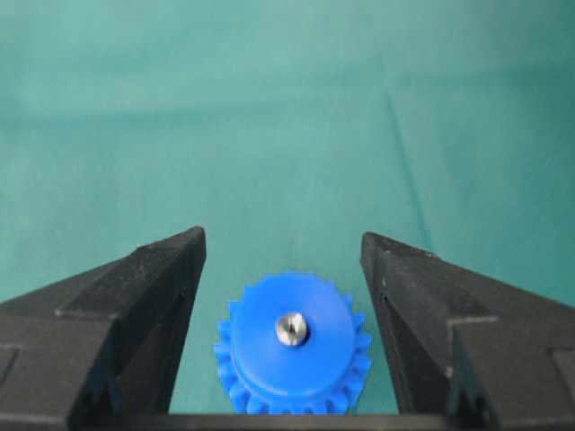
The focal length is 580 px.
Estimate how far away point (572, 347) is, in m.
0.09
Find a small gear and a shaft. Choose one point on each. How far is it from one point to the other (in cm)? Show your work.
Small gear: pixel (292, 349), depth ≈ 22.4 cm
Shaft: pixel (290, 327), depth ≈ 22.4 cm
Offset in the image plane ≈ 0.9 cm
Depth offset = 22.4 − 22.4 = 0.0 cm
Distance = √(offset in the image plane² + depth offset²) = √(0.9² + 0.0²) = 0.9 cm
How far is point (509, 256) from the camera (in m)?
0.29
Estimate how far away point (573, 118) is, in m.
0.34
